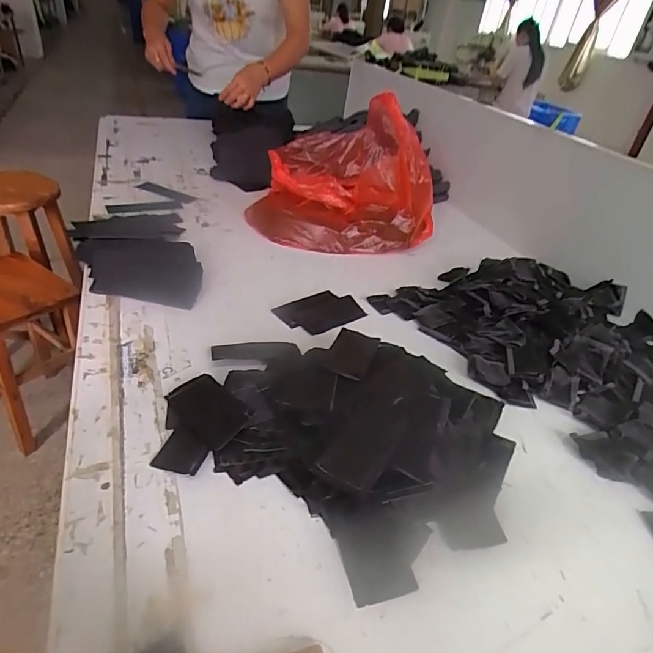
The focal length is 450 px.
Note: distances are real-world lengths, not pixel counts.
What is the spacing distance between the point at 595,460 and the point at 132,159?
4.196 feet

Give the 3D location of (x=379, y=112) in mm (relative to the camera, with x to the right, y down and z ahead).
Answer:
(124, -503, 1059)

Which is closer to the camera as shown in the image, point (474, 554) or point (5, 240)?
point (474, 554)

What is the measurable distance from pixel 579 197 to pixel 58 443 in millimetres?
1960

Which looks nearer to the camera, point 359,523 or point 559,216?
point 359,523

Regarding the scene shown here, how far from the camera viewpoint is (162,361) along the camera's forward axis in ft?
1.893

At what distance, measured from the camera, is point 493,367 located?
0.627 meters

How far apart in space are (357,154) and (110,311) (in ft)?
2.272

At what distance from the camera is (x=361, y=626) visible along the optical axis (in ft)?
1.158

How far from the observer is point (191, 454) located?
1.466 ft

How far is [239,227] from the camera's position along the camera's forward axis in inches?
37.20

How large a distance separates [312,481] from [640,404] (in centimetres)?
44.1

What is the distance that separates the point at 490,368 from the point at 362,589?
0.354m

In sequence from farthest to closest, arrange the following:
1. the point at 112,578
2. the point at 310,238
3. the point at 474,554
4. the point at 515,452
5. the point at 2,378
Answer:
the point at 2,378 > the point at 310,238 > the point at 515,452 > the point at 474,554 > the point at 112,578

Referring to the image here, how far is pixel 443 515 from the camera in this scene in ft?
1.412

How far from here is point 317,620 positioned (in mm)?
354

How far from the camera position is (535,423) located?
1.853 ft

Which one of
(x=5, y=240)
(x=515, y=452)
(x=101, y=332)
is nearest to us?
(x=515, y=452)

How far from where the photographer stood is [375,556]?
39.9 cm

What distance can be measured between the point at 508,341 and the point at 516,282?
0.133 meters

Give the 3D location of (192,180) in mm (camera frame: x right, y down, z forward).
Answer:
(-349, -381, 1174)

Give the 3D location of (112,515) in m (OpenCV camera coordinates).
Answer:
(-0.191, 0.169, 0.404)

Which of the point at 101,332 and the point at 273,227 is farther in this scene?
the point at 273,227
